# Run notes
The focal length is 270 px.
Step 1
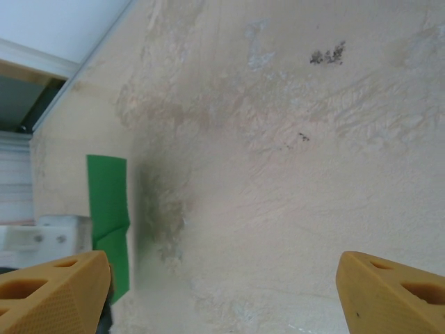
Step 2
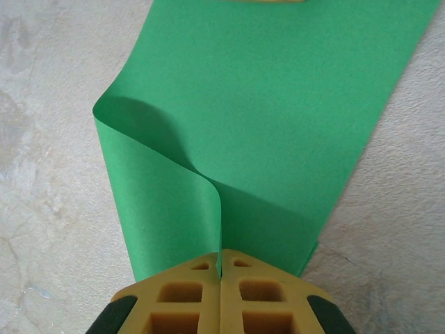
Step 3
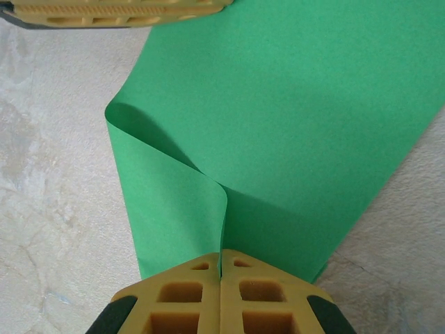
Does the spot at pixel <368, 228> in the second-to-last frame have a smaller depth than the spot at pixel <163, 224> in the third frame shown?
Yes.
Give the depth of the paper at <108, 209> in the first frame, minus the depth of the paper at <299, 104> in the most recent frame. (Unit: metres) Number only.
0.255
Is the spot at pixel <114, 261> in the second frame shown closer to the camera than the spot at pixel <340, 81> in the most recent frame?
No.
